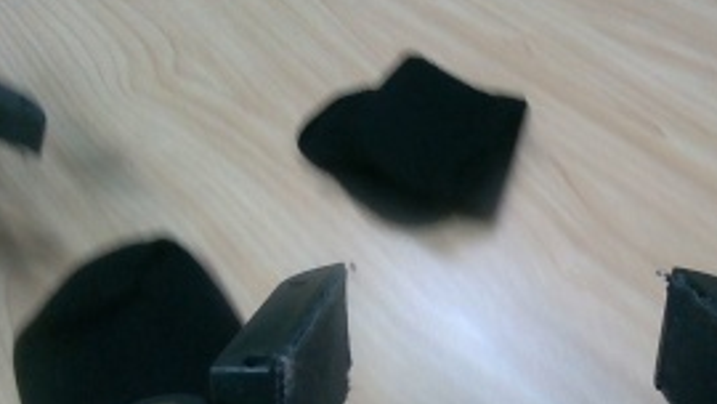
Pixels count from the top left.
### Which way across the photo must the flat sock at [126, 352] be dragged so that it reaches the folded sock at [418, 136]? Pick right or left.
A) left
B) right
B

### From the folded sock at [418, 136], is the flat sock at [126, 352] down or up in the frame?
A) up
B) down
B

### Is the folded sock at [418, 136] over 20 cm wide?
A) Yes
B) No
B

